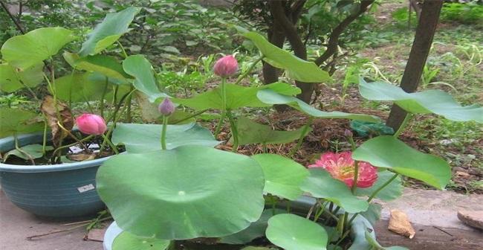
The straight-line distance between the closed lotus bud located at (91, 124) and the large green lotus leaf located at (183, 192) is 0.41 m.
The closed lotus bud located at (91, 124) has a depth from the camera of 1.99 m.
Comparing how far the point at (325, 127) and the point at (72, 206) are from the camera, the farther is the point at (325, 127).
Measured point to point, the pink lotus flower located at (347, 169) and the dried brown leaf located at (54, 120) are 1.18 m apart.
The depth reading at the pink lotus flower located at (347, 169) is 1.94 m.
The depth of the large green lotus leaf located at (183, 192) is 1.69 m.
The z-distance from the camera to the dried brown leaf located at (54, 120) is 2.73 m.
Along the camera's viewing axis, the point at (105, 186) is 1.70 m out.
